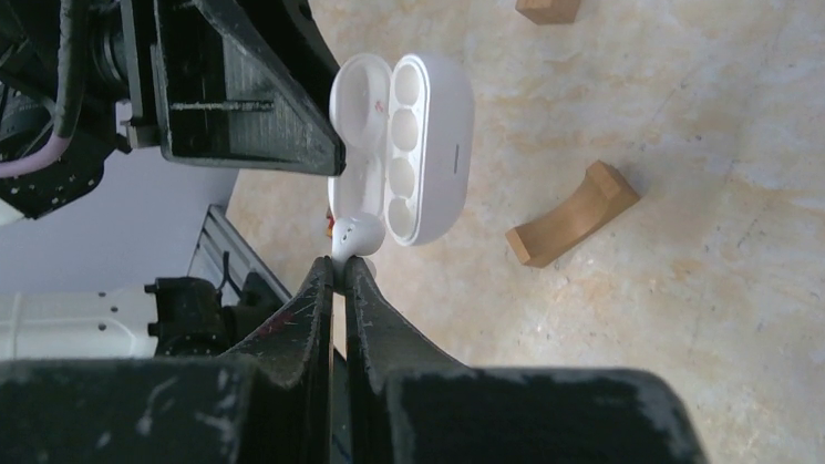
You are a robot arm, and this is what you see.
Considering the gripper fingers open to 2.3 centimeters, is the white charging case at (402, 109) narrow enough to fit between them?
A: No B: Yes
A: No
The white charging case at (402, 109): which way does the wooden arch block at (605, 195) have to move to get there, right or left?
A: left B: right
A: left
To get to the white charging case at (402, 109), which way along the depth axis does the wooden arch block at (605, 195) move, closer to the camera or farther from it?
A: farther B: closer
B: closer
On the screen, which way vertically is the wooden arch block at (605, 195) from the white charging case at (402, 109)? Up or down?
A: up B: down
B: down
